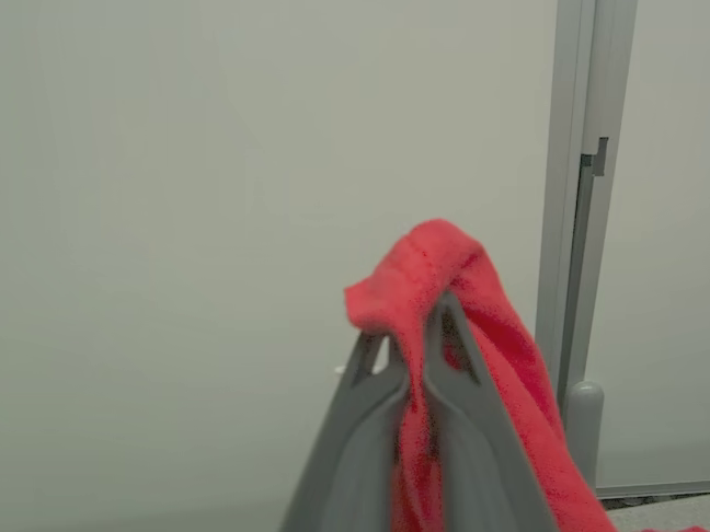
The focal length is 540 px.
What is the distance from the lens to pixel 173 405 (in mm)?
538

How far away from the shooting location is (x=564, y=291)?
49.8cm

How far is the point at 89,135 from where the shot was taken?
43.3 centimetres

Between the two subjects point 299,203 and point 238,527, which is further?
point 238,527

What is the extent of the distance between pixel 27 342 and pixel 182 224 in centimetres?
18.6

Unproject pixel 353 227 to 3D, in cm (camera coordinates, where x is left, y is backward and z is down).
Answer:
(0.1, -46.2, -3.3)

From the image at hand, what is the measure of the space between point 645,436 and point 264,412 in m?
0.428

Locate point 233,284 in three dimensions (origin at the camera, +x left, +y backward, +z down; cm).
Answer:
(10.4, -48.4, 1.6)

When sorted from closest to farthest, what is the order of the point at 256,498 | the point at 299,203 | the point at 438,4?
the point at 438,4 < the point at 299,203 < the point at 256,498

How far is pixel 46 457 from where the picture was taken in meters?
0.566

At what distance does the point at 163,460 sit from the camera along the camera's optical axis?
0.566 m

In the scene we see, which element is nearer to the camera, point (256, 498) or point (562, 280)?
point (562, 280)

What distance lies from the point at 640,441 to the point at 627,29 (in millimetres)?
452

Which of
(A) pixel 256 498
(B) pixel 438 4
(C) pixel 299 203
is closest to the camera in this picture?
(B) pixel 438 4

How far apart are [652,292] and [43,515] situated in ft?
2.205

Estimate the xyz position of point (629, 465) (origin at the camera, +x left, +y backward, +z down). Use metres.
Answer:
(-0.326, -0.601, 0.240)

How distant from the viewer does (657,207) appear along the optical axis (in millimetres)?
465

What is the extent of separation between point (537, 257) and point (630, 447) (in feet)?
0.956

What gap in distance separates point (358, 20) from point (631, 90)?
0.761 feet

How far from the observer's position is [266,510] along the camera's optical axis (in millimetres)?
594

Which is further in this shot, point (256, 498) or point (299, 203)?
point (256, 498)

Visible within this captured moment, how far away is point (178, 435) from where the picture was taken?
1.814 feet

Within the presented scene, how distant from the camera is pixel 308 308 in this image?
0.494 meters
